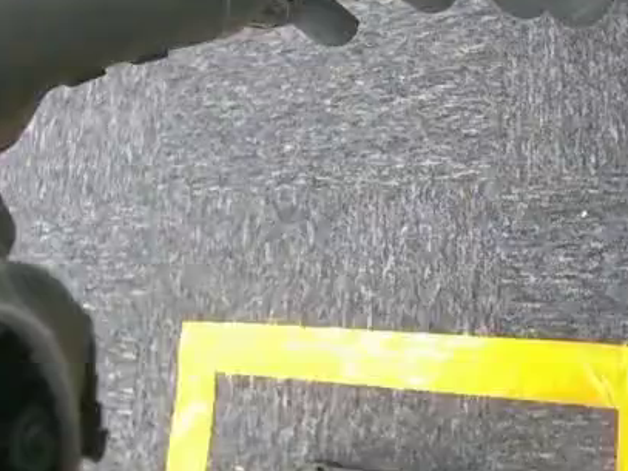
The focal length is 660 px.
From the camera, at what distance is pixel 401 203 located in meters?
0.727

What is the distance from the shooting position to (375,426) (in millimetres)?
702

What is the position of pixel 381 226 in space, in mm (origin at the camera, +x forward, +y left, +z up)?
(736, -78, 11)

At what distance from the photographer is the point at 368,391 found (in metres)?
0.714

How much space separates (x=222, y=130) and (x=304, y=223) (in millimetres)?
183

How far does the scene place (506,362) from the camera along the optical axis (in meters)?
0.635

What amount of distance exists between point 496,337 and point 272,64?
45.0cm

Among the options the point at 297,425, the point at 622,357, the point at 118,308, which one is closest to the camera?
the point at 622,357

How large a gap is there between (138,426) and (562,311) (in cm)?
54.9

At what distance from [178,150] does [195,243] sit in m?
0.131

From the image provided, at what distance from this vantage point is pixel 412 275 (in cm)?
70.6

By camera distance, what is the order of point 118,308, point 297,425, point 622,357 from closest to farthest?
point 622,357, point 297,425, point 118,308

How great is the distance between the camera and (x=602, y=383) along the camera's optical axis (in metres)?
0.583

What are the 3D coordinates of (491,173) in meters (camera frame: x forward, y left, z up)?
(0.676, -0.187, 0.065)

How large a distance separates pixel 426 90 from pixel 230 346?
1.243ft

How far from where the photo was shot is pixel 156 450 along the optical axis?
862 millimetres

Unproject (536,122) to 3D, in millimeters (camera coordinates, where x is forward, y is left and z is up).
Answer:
(658, -231, 118)

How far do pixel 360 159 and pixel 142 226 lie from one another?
326 mm

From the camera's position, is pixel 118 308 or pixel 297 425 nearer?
pixel 297 425

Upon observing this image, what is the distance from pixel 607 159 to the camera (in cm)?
61.2

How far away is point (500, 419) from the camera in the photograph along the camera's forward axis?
630 millimetres

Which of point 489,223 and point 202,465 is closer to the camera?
point 489,223
